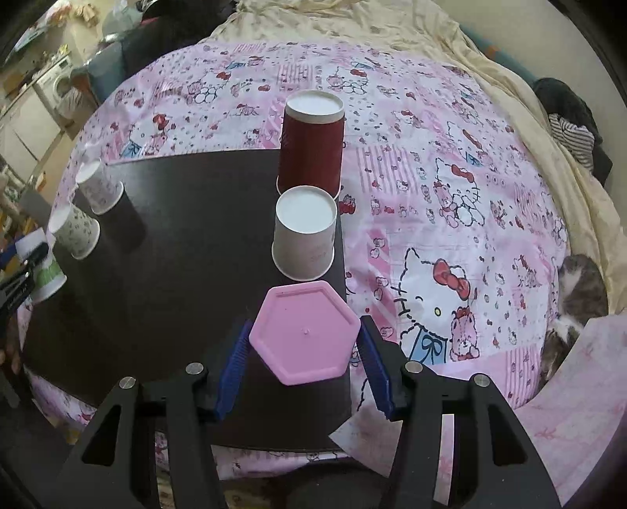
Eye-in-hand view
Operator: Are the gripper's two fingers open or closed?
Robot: Open
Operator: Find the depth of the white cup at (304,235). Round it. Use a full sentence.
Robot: The z-distance from the camera to the white cup at (304,235) is 20 centimetres.
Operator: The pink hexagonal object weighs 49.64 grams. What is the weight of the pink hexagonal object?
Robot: The pink hexagonal object weighs 49.64 grams.
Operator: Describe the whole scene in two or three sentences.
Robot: A black gripper with blue pads reaches toward a pink hexagonal object on a dark board, with several paper cups standing nearby. The board lies on a pink and white Hello Kitty cloth. A grey and white cat is partly visible at the right, and a cluttered room shows at the upper left.
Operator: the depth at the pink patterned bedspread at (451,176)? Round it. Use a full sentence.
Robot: From the viewpoint of this photo, the pink patterned bedspread at (451,176) is 32 centimetres away.
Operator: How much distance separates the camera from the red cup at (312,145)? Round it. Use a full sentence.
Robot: The red cup at (312,145) has a depth from the camera of 22 centimetres.
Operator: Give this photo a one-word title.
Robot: Cups
